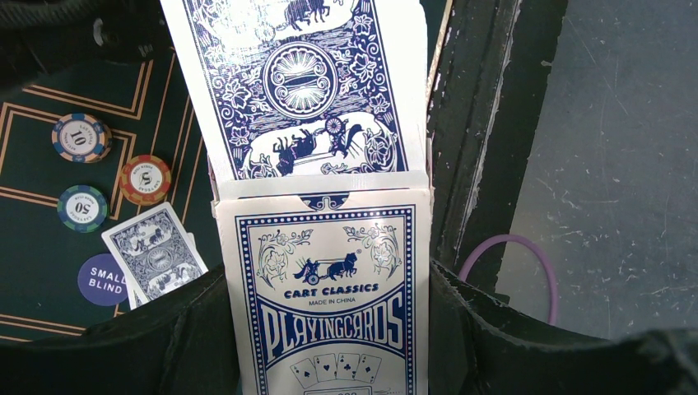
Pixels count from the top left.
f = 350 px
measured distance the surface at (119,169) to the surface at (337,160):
0.290 metres
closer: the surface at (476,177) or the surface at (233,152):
the surface at (233,152)
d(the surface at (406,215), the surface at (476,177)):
0.262 metres
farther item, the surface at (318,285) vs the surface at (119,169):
the surface at (119,169)
